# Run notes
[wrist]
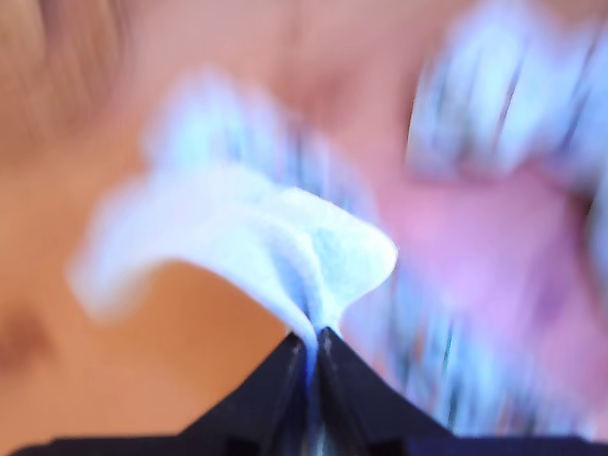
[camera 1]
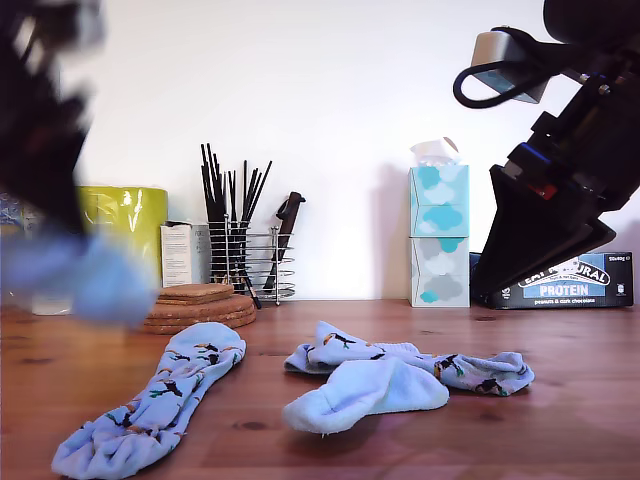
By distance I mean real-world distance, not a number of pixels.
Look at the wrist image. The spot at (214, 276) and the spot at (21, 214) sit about 15 centimeters from each other.
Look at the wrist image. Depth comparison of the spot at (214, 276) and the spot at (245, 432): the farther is the spot at (214, 276).
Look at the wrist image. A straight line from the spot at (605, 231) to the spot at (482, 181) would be 7 centimeters long.
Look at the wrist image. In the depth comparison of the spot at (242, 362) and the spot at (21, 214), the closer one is the spot at (242, 362).
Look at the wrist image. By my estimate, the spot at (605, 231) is 28 centimeters from the camera.
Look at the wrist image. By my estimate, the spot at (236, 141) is 33 centimeters from the camera.
